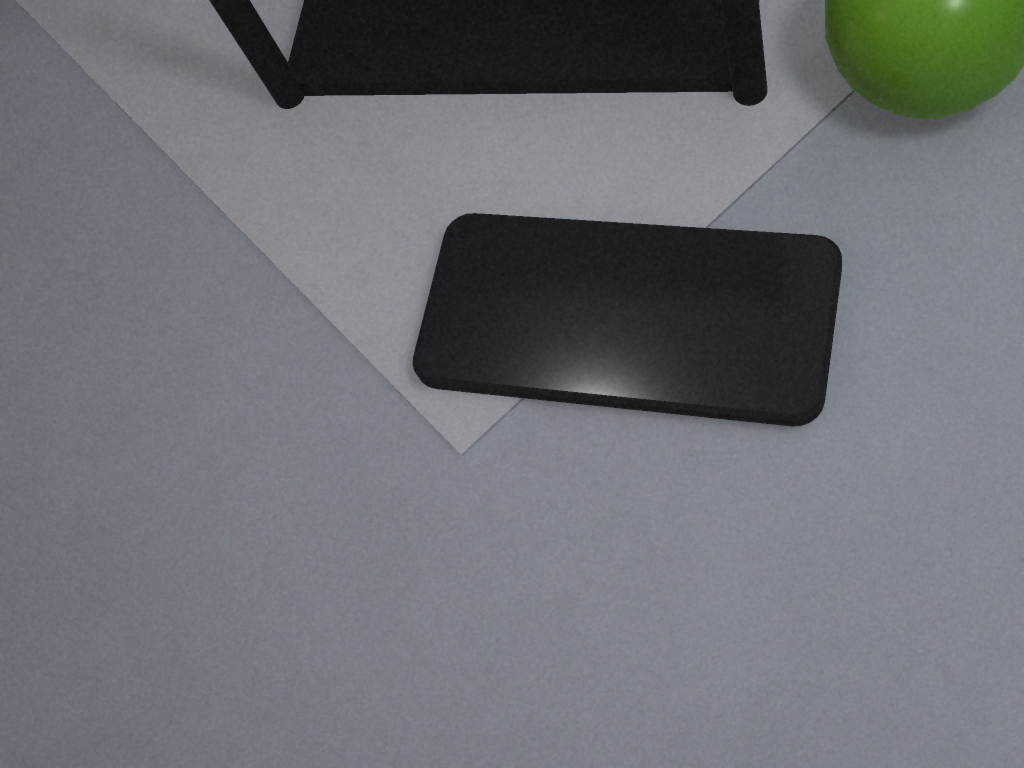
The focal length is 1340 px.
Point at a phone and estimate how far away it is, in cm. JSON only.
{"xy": [633, 316], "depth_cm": 50.2}
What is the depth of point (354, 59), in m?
0.583
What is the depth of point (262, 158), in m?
0.584
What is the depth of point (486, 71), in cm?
56.4
